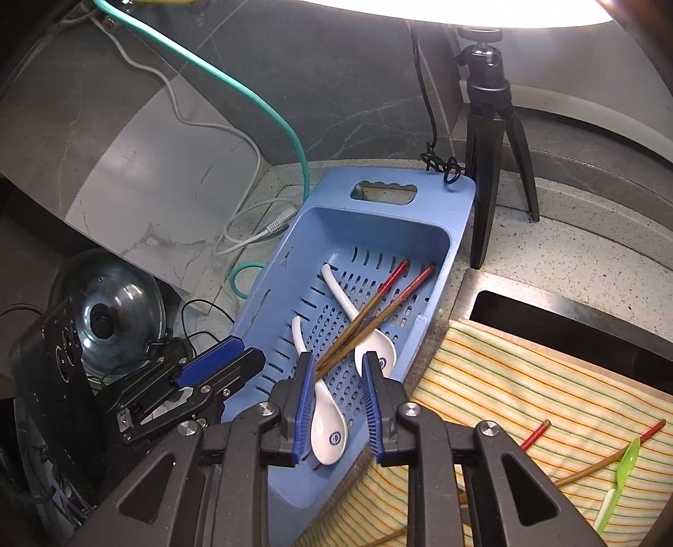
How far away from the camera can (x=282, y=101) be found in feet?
0.921

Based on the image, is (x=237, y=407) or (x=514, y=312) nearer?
(x=514, y=312)

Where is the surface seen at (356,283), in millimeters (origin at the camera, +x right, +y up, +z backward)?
(21, 11, -309)

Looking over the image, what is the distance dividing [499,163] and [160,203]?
44.8 centimetres

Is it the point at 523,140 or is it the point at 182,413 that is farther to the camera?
the point at 523,140

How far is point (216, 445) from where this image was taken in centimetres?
6.4

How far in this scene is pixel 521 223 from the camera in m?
0.241

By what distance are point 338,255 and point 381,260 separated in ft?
0.192

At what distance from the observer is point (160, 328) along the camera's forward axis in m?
0.478

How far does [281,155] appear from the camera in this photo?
420mm

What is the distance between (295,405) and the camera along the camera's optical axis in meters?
0.083

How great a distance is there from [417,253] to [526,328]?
5.36 inches

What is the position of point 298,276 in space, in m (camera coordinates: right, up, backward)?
(-0.047, 0.019, -0.306)

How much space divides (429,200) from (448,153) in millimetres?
99

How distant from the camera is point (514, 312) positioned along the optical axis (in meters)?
0.214

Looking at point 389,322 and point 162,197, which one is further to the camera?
point 162,197

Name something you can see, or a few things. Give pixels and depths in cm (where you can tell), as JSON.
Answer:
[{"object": "black tripod", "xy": [488, 147], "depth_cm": 14.5}, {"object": "striped cloth", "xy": [526, 400], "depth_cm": 15.1}, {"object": "green spoon", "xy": [623, 467]}, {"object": "glass pot lid", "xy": [109, 320]}, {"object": "blue slotted basket", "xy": [454, 202], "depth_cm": 20.0}]

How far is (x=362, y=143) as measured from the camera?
30.8cm
